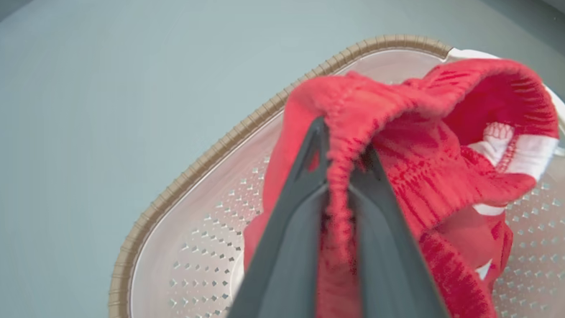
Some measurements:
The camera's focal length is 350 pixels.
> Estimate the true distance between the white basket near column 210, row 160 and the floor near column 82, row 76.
35.3 cm
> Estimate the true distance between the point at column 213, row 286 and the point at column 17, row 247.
28.0 cm
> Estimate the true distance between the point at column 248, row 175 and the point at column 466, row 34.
33.0 cm
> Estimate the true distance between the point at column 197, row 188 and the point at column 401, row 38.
18.0 cm
